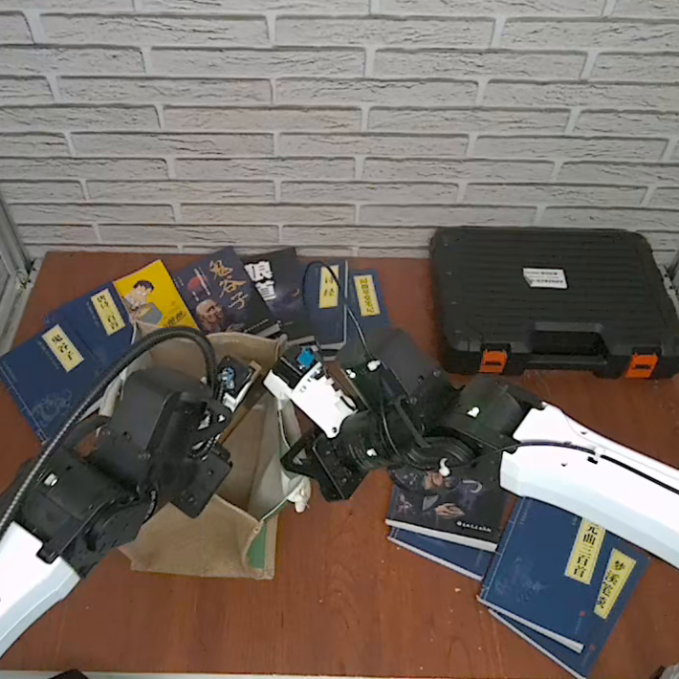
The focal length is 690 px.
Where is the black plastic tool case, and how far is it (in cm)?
(538, 298), 110.1 cm
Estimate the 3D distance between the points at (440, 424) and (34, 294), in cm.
88.8
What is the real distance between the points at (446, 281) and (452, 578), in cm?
46.8
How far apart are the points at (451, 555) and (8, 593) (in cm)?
59.9
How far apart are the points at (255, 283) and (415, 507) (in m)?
0.47
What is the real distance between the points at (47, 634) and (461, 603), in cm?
51.1
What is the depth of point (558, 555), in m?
0.88
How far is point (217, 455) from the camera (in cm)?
64.6
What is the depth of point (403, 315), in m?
1.16
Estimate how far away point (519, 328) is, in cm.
104.8
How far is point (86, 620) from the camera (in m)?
0.85
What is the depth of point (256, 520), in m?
0.69
